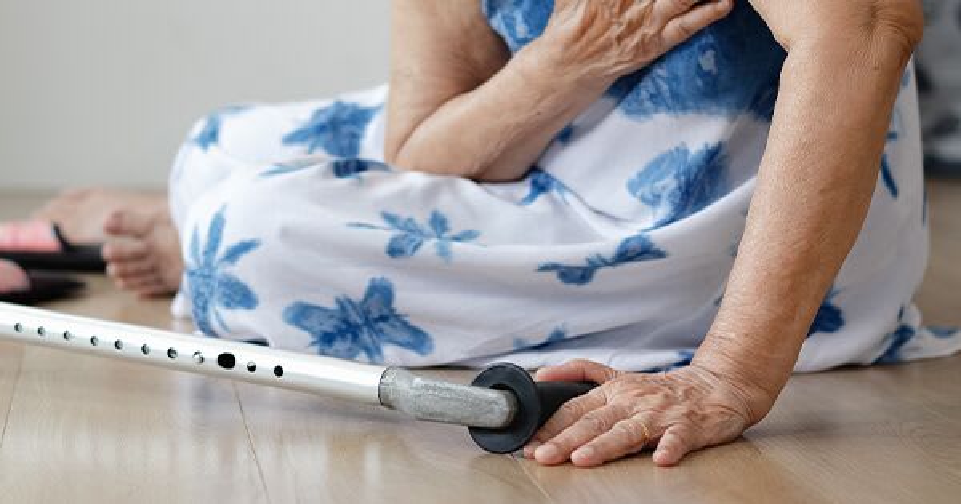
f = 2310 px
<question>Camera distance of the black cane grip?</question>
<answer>Looks like 1.50 metres.</answer>
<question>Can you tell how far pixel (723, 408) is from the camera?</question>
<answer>1.53 metres or so.</answer>
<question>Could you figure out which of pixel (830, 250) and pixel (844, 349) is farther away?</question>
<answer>The more distant is pixel (844, 349).</answer>
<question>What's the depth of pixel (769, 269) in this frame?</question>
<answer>About 1.50 metres from the camera.</answer>
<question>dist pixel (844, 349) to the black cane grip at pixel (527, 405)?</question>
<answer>About 0.43 metres apart.</answer>
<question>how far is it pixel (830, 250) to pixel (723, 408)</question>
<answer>About 0.13 metres.</answer>
